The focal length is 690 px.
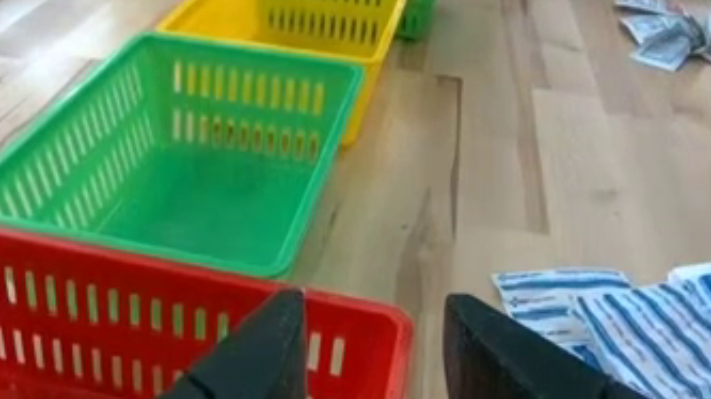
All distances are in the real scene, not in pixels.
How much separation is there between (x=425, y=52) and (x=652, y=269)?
238mm

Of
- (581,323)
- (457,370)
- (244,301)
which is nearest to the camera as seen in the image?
(457,370)

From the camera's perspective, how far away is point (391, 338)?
0.203 meters

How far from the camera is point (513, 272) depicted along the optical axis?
33.5cm

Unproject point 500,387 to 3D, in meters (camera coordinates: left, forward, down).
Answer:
(-0.017, 0.084, 0.022)

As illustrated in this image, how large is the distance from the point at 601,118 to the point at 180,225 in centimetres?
28.5

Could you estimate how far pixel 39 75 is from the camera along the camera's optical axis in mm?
456

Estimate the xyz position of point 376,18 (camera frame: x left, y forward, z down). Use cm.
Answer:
(-1.4, 48.2, -12.6)

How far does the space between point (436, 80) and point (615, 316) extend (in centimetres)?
23.3

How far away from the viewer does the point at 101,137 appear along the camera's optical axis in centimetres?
32.7

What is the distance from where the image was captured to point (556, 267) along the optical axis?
34.1 centimetres

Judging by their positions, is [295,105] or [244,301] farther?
[295,105]

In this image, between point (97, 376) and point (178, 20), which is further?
point (178, 20)

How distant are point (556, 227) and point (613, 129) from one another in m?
0.121

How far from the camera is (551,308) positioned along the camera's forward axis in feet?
1.000

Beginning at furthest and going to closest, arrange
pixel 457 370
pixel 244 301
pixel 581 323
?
1. pixel 581 323
2. pixel 244 301
3. pixel 457 370

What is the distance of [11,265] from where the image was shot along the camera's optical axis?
228 mm

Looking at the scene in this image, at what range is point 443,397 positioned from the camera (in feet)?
0.881

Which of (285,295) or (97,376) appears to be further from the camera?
(97,376)

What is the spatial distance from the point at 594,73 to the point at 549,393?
0.478 meters

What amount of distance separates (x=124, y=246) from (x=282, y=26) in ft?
1.030

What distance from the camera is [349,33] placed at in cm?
49.2

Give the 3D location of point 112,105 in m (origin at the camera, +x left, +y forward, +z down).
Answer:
(0.121, 0.336, -0.047)
